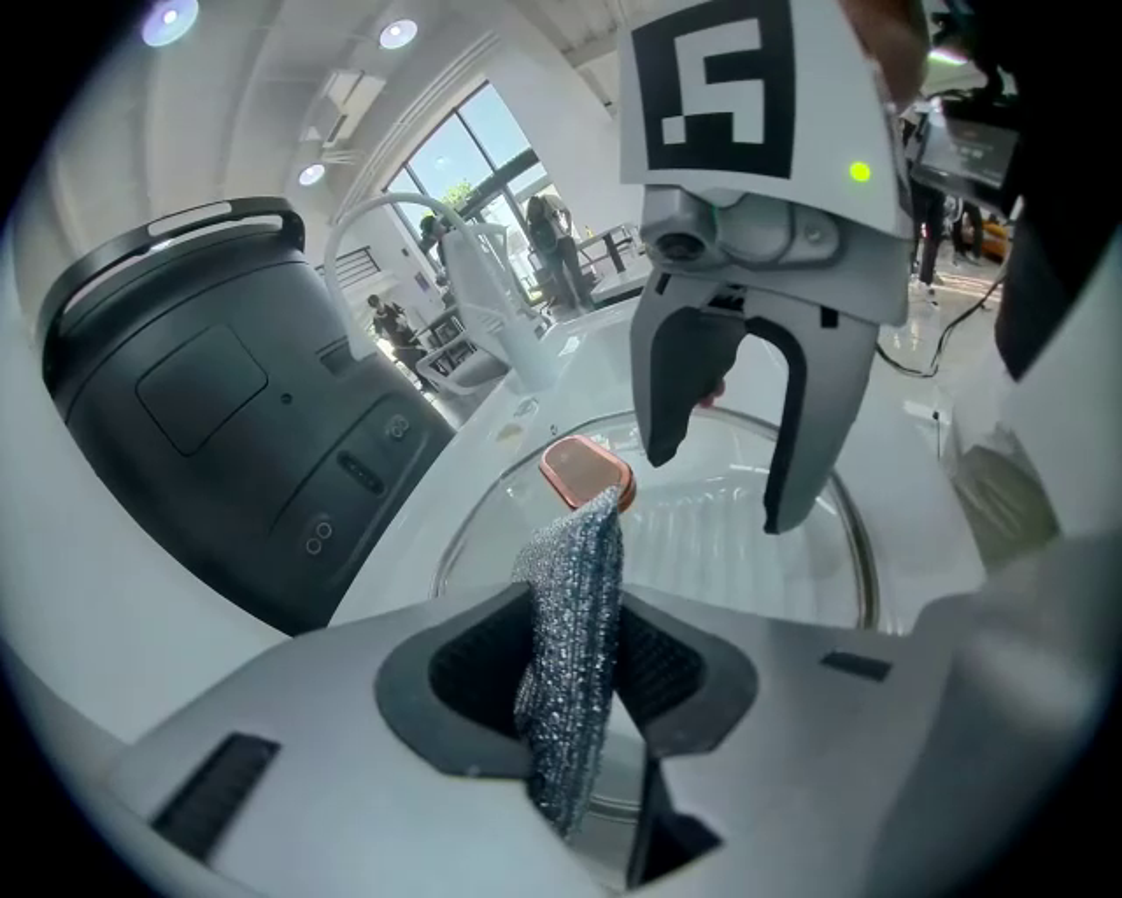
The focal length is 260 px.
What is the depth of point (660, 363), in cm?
14.0
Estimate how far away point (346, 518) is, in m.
0.313
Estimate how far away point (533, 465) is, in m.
0.305
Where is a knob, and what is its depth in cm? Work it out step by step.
Position in the image: (584, 472)
Endpoints: (564, 501), (613, 452)
Size in the image = √((613 - 564)² + (501 - 452)²) = 69 px
Actual size ≈ 3.6 cm
Distance from the camera = focal length × actual size / size in the image = 260 × 3.6 / 69 = 13.6 cm
